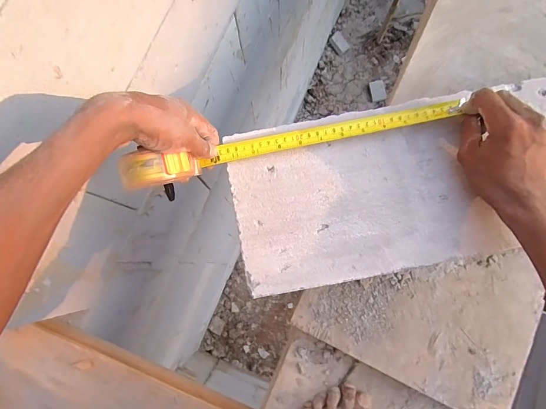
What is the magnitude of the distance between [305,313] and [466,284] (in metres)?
0.228

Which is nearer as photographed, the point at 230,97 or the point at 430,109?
the point at 430,109

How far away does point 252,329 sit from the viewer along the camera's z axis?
7.271ft

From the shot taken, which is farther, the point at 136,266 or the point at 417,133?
the point at 136,266

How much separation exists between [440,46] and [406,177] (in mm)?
279

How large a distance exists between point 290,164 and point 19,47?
298 millimetres

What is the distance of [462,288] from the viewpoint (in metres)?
0.454

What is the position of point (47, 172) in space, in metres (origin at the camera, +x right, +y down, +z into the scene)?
(-0.158, -0.022, 0.229)

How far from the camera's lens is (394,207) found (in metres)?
0.378

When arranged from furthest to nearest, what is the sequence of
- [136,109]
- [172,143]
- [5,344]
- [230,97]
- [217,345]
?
[217,345] → [230,97] → [5,344] → [172,143] → [136,109]

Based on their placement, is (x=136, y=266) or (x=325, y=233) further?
(x=136, y=266)

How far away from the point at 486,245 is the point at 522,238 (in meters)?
0.048

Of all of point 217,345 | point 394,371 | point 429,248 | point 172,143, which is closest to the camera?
point 172,143

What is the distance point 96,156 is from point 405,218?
1.051 feet

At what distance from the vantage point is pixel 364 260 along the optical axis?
36.7cm

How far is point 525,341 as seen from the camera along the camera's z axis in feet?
1.419

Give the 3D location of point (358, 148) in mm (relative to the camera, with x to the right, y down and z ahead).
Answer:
(103, -67, 394)

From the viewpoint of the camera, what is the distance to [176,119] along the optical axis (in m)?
0.319

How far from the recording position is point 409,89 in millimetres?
508

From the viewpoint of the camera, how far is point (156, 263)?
86.1cm

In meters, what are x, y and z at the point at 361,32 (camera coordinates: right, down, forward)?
(0.642, -1.252, 2.367)

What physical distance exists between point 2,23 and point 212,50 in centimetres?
45.8

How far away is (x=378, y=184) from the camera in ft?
1.259
